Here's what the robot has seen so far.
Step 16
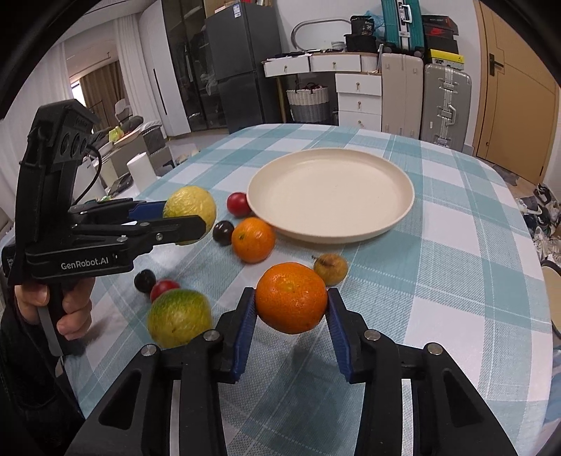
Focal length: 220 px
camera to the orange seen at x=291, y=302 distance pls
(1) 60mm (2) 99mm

2

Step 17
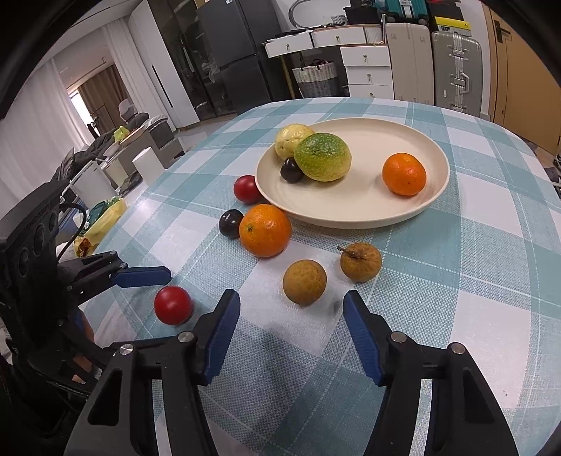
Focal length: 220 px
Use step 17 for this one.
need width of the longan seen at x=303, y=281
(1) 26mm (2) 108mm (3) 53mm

1

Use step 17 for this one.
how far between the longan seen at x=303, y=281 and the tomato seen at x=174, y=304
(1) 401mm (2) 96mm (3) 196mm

2

